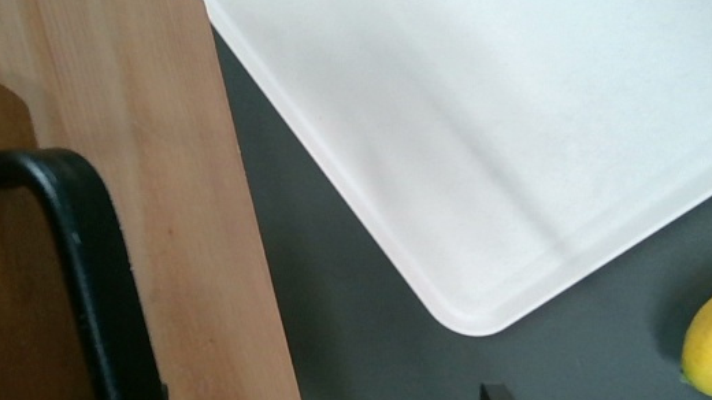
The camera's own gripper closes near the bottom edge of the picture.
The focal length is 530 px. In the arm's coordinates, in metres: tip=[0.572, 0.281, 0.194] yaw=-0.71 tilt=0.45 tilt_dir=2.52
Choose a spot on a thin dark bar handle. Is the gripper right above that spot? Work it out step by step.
Thin dark bar handle: at (65, 182)
Spot straight below the gripper: (478, 244)
Offset right in the picture ≈ -0.029 m
Offset up in the picture ≈ 0.067 m
Picture right, in the arm's axes = (cos(yaw), sin(yaw)) = (cos(-0.71), sin(-0.71)) = (0.758, -0.652)
Picture up, in the arm's axes = (-sin(yaw), cos(yaw)) = (0.652, 0.758)
Move = offset right · picture right + offset up · picture up = -0.029 · (0.758, -0.652) + 0.067 · (0.652, 0.758) = (0.022, 0.070) m
New position = tip + move = (0.572, 0.281) + (0.022, 0.070) = (0.594, 0.351) m
Length of the move = √(0.022² + 0.070²) = 0.073 m
Lined up (within 0.02 m)? 0.073 ≥ 0.02, so no
